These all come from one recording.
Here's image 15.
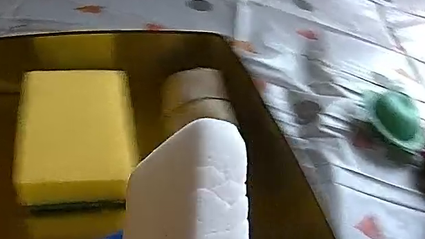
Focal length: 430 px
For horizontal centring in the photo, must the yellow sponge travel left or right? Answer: Right.
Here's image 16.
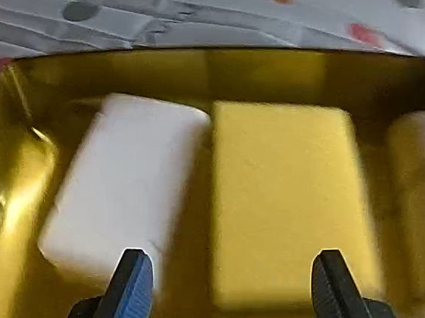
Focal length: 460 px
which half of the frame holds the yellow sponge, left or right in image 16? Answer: Right.
